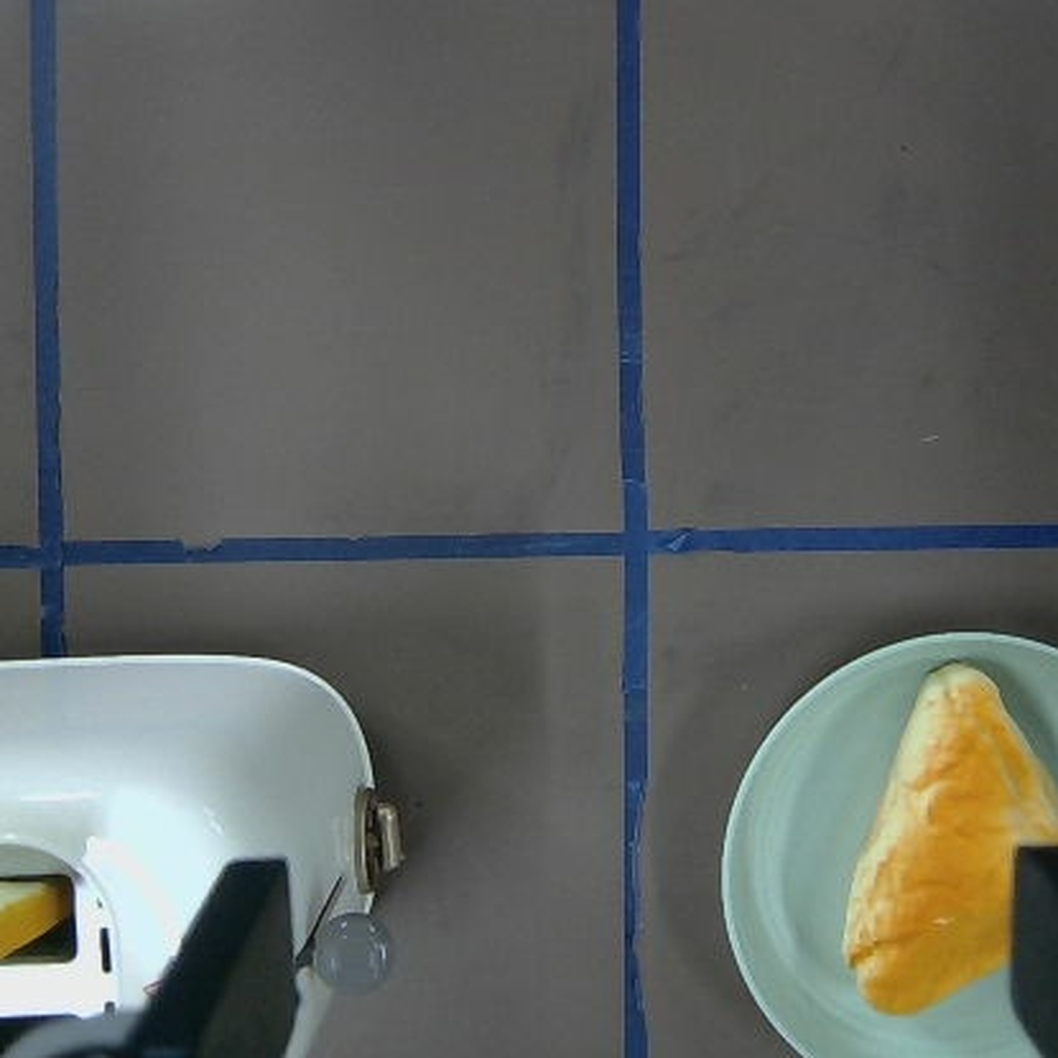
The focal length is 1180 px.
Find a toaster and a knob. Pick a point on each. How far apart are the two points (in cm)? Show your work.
Toaster: at (70, 753), depth: about 36.0 cm
Knob: at (347, 949), depth: about 35.7 cm
Difference across the image: about 10.4 cm
Depth difference = 36.0 - 35.7 = 0.3 cm
Total distance = sqrt(difference across the image^2 + depth difference^2) = sqrt(10.4^2 + 0.3^2) = 10.4 cm
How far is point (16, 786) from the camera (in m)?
0.341
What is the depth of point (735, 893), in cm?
48.3
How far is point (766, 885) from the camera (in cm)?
49.3
